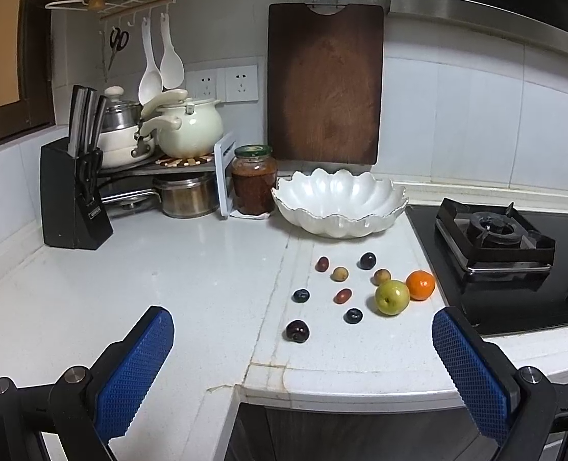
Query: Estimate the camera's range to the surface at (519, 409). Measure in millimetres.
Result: Around 52 mm.
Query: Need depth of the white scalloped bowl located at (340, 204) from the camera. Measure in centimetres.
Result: About 73.0 cm from the camera.
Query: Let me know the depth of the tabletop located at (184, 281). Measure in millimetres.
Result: About 492 mm from the camera.
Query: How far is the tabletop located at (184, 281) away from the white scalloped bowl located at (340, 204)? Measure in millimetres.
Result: ~405 mm
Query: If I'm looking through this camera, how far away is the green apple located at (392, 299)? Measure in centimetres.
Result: I'd estimate 38.4 cm.
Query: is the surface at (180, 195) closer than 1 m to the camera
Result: yes
